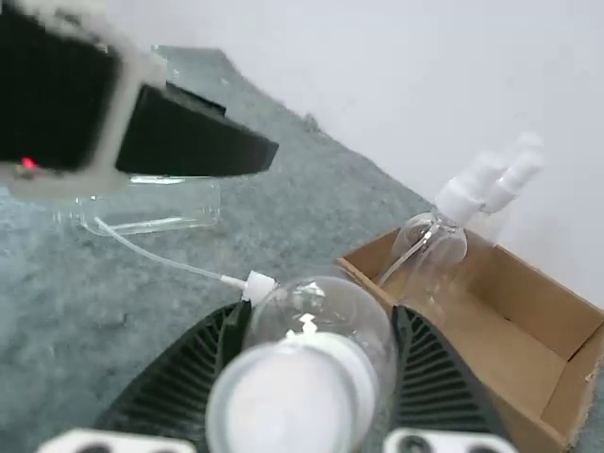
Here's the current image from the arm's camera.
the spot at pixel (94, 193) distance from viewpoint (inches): 4.6
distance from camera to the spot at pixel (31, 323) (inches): 9.4
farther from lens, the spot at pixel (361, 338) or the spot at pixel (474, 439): spot at pixel (361, 338)
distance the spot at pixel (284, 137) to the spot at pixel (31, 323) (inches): 15.0
